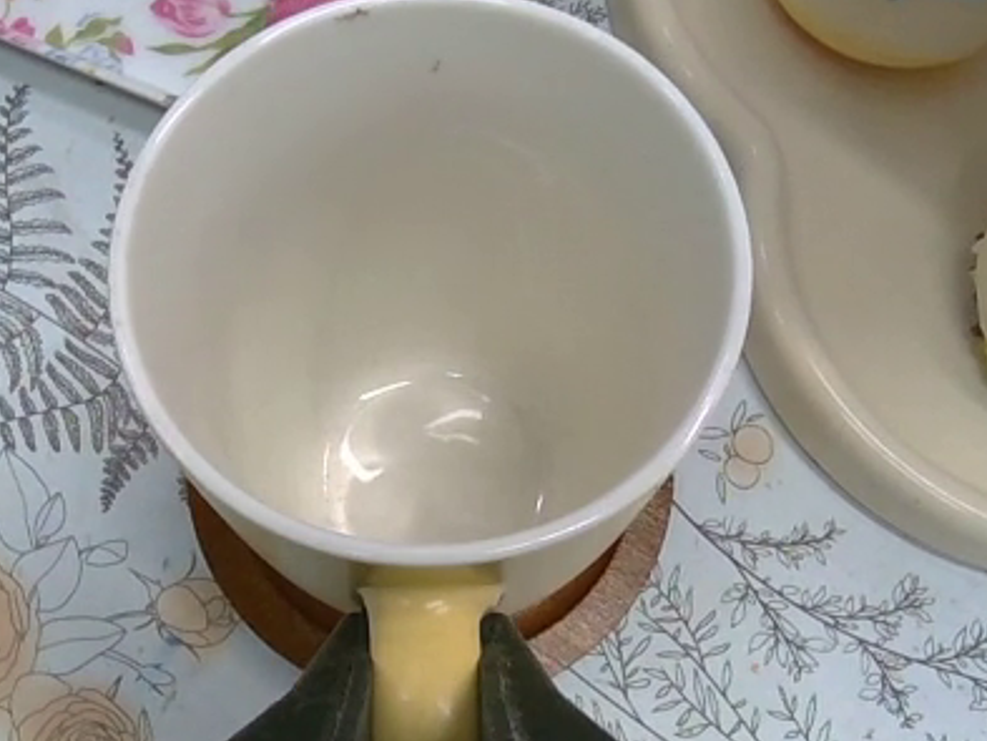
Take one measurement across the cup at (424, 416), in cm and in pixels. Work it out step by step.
True span ≈ 7.1 cm
Edges: (112, 253), (626, 522)
Span in the image = √((626 − 112)² + (522 − 253)²) = 580 px
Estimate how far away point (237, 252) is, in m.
0.15
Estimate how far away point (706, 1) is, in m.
0.26
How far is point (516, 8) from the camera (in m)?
0.13
